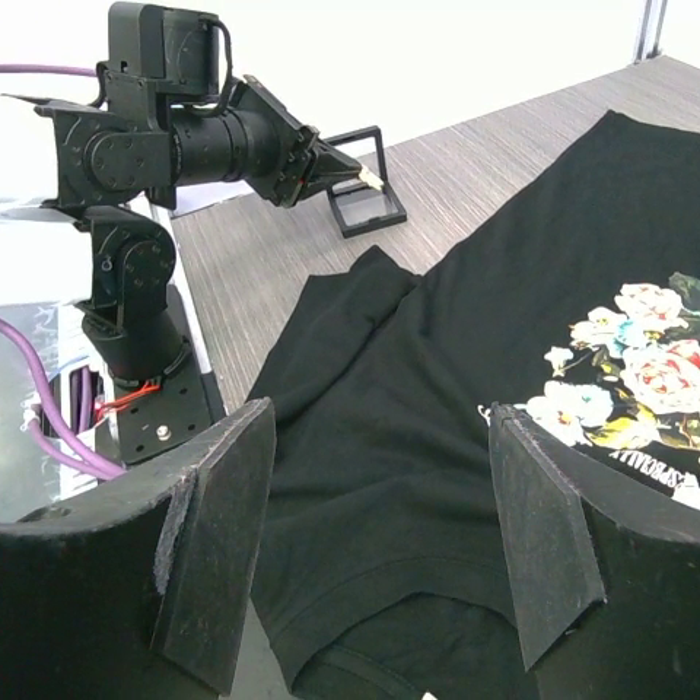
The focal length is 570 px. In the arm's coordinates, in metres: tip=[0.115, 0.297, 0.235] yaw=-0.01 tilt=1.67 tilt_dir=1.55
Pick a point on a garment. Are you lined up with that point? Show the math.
Garment: pixel (639, 302)
Spot straight below the gripper: (443, 675)
Gap right in the picture ≈ 0.177 m
Gap up in the picture ≈ 0.268 m
Picture right, in the arm's axes = (cos(yaw), sin(yaw)) = (cos(-0.01), sin(-0.01)) = (1.000, -0.010)
Picture up, in the arm's axes = (-sin(yaw), cos(yaw)) = (0.010, 1.000)
Move = gap right × picture right + gap up × picture up = 0.177 × (1.000, -0.010) + 0.268 × (0.010, 1.000) = (0.180, 0.266) m
Goal = tip + move = (0.115, 0.297) + (0.180, 0.266) = (0.295, 0.563) m
Distance to move = √(0.180² + 0.266²) = 0.321 m
Lined up (within 0.02 m)? 0.321 ≥ 0.02, so no
